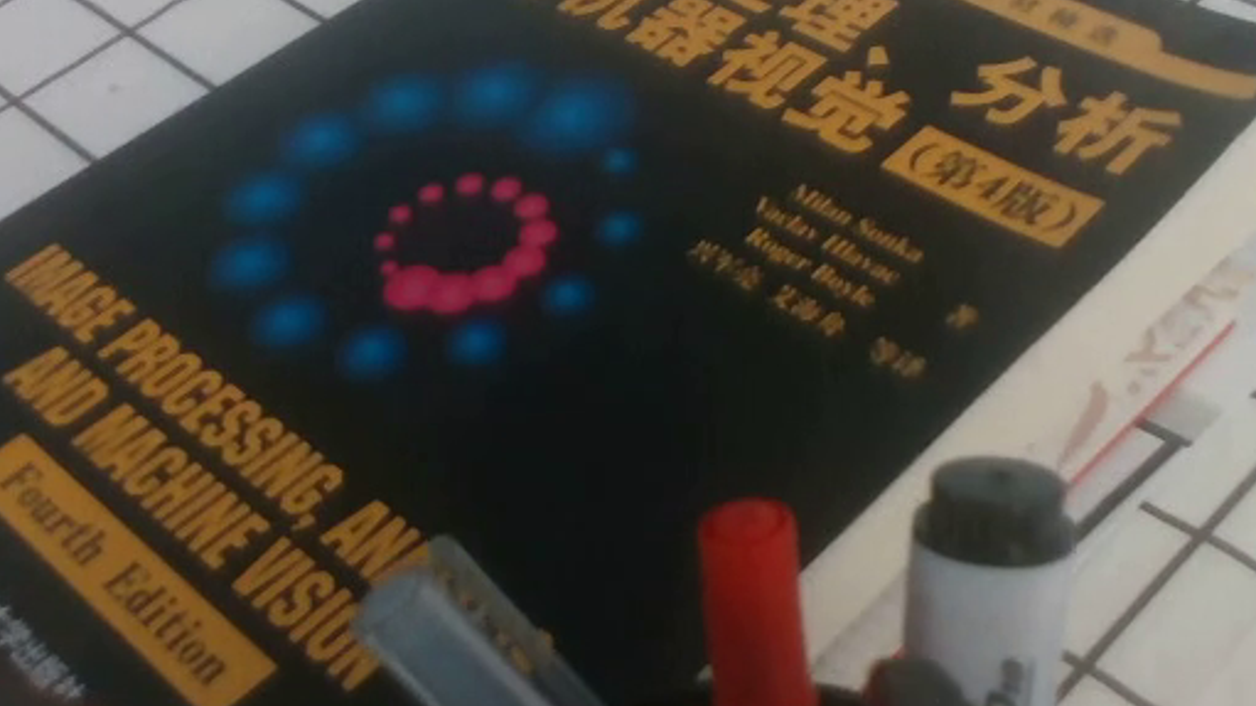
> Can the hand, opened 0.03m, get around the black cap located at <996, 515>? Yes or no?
yes
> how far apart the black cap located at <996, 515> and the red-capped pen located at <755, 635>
0.025m
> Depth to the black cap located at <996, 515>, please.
0.139m
